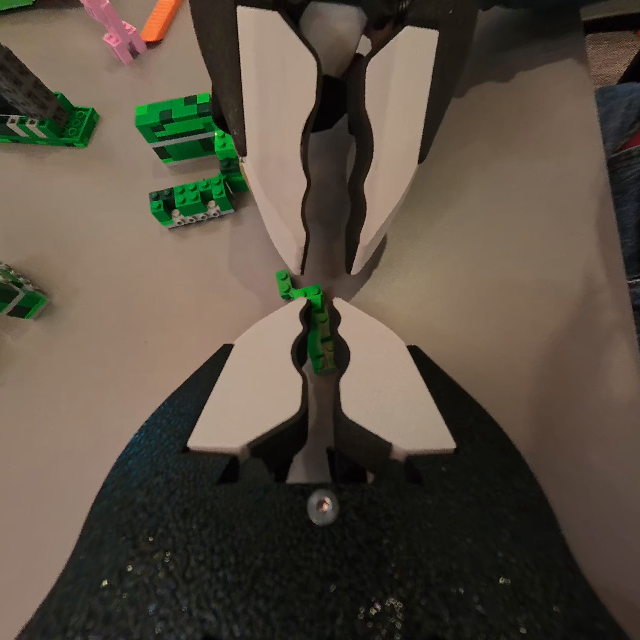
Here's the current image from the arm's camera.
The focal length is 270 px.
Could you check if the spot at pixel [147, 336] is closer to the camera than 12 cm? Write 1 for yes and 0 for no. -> 0
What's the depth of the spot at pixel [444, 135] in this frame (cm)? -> roughly 19 cm
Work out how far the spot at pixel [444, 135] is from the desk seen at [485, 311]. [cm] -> roughly 13 cm
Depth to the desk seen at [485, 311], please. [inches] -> roughly 6 in
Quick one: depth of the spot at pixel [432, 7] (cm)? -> roughly 9 cm
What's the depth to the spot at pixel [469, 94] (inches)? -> roughly 8 in
